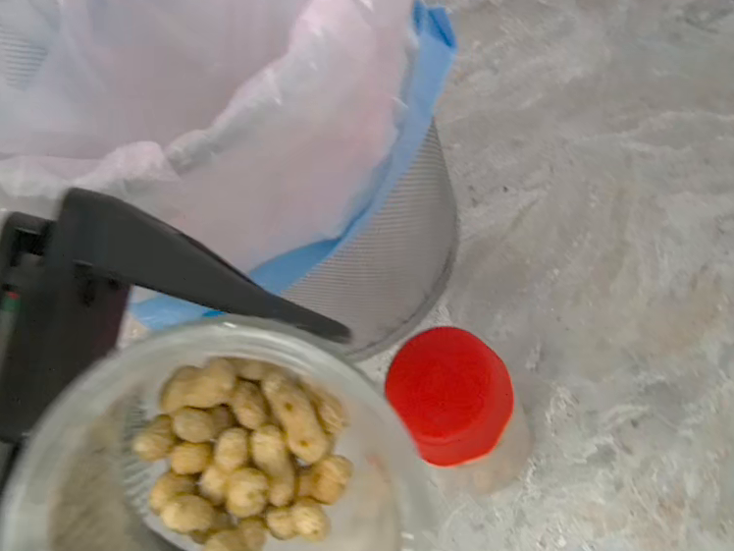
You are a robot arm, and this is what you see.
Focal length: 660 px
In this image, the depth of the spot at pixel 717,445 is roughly 17 in.
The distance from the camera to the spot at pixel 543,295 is 20 in.
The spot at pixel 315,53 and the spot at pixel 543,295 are 11 in apart.
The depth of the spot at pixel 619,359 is 18 in.
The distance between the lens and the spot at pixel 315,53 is 11 in.
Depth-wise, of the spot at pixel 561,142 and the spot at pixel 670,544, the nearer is the spot at pixel 670,544.
